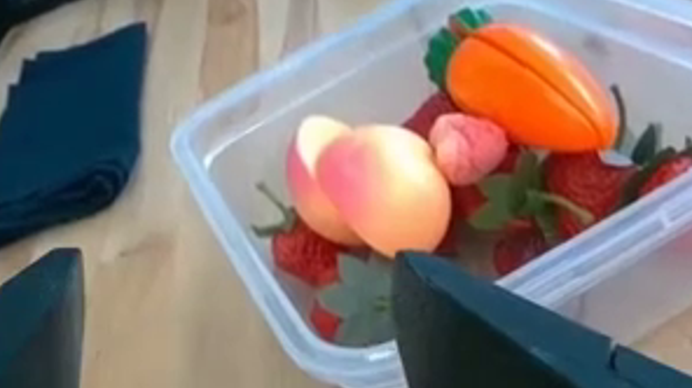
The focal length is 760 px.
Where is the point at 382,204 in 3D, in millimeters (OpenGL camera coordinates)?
(10, -3, -245)

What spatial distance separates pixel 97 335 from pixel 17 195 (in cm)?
13.9

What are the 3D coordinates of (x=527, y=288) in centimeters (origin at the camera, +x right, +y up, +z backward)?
(4.3, -2.3, -20.0)

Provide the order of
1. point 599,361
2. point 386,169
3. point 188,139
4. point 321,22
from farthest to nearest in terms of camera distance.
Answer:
point 321,22 > point 188,139 > point 386,169 > point 599,361

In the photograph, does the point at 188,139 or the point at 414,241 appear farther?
the point at 188,139

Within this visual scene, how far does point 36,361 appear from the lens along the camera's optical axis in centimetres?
7.4

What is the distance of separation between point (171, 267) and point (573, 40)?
0.657 ft

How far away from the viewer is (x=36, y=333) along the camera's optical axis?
0.074m

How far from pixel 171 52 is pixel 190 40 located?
0.018 meters

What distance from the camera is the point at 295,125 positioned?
0.329 metres

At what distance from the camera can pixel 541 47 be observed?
257 mm

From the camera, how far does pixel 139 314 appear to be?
34.3cm

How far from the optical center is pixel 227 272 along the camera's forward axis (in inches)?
13.71

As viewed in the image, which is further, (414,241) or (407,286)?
(414,241)

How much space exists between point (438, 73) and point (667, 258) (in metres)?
0.097

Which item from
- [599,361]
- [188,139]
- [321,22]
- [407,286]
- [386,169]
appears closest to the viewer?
[599,361]

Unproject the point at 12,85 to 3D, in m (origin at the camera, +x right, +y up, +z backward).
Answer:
(-0.268, 0.088, -0.579)

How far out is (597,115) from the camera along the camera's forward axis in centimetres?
24.6

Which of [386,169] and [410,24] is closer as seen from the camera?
[386,169]

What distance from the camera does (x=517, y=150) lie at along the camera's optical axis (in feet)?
0.877

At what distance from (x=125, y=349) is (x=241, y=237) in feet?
0.382

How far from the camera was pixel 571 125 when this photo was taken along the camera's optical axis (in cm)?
24.7

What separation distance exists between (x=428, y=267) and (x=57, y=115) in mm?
455
